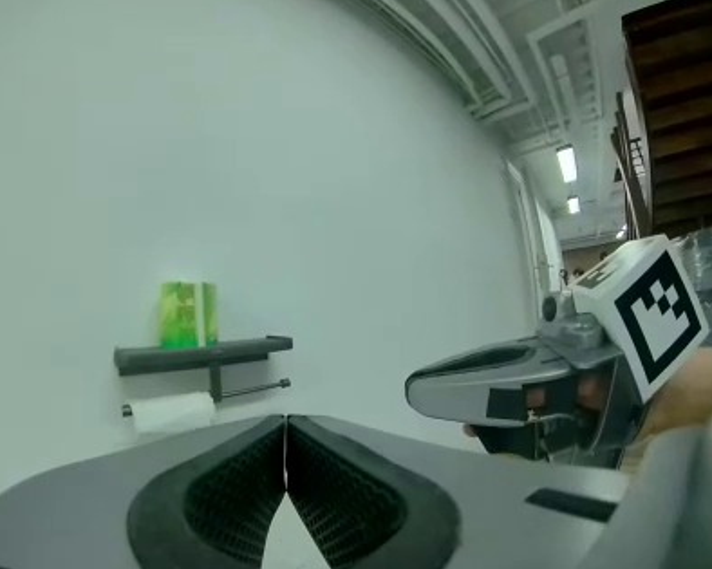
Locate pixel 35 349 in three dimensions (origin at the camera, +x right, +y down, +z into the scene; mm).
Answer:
(-459, 103, 220)

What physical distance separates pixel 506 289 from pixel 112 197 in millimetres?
2096

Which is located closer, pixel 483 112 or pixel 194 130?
pixel 194 130

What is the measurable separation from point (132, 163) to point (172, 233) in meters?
0.155

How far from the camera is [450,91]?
1789 millimetres

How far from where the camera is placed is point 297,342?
579mm

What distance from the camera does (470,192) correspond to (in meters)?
1.558

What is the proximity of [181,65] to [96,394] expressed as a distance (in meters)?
0.700

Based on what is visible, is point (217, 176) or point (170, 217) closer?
point (170, 217)

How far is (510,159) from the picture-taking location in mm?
2740

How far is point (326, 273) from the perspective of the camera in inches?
26.00

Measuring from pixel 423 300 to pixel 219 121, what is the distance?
83.3cm

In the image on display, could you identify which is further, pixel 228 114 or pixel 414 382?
pixel 228 114

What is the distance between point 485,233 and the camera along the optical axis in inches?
63.94

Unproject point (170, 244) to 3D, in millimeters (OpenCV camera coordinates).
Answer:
(-319, -71, 399)

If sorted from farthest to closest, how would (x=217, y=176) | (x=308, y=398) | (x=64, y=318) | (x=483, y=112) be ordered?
1. (x=483, y=112)
2. (x=308, y=398)
3. (x=217, y=176)
4. (x=64, y=318)

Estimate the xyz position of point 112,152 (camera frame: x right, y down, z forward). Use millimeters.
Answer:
(-412, -240, 326)

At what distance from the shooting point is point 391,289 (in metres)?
0.847

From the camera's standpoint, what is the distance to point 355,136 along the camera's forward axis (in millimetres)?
826

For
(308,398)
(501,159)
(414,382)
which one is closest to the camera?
(414,382)

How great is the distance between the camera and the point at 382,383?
78.0 cm

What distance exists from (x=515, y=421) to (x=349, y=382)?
0.566 m

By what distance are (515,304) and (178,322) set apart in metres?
2.230
